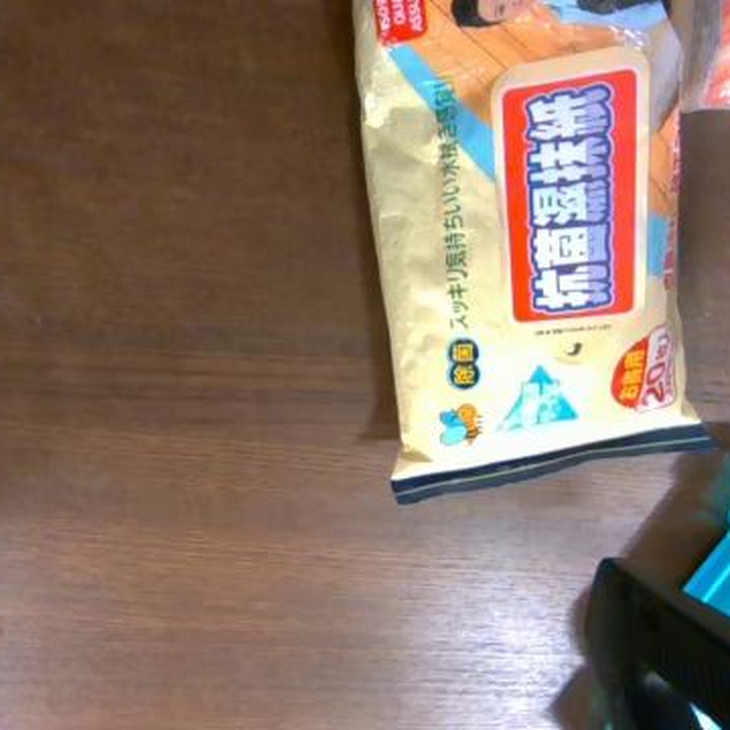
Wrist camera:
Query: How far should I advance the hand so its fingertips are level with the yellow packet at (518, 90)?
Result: 7.1 inches.
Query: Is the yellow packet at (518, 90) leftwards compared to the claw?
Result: No.
